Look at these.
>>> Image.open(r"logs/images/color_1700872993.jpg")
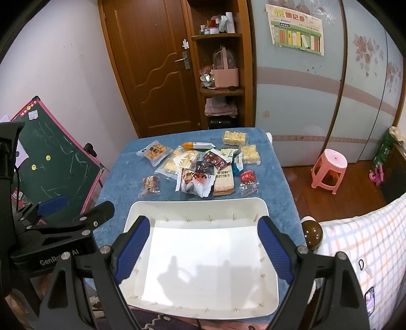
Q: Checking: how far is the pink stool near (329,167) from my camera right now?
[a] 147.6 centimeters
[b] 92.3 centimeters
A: [b]
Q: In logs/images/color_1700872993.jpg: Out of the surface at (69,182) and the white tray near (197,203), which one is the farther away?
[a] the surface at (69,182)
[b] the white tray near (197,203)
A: [a]
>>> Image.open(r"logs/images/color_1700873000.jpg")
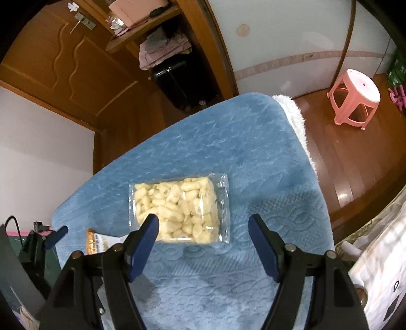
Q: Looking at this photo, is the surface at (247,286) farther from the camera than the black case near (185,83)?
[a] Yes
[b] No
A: [b]
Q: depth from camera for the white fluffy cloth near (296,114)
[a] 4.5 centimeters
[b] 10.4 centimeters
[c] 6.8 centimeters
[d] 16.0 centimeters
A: [d]
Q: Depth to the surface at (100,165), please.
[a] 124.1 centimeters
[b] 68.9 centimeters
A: [a]
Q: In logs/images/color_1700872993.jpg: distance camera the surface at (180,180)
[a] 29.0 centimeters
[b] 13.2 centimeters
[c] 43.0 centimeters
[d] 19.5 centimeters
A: [c]
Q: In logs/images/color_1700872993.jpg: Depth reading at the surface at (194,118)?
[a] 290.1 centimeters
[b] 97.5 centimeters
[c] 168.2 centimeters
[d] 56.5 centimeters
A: [c]
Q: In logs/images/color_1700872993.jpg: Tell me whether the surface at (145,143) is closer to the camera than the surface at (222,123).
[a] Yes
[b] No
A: [a]
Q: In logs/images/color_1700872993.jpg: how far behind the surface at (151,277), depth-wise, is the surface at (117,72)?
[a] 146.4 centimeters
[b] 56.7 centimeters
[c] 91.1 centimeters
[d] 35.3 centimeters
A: [c]
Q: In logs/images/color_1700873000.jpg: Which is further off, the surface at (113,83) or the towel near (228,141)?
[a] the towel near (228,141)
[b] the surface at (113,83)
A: [b]
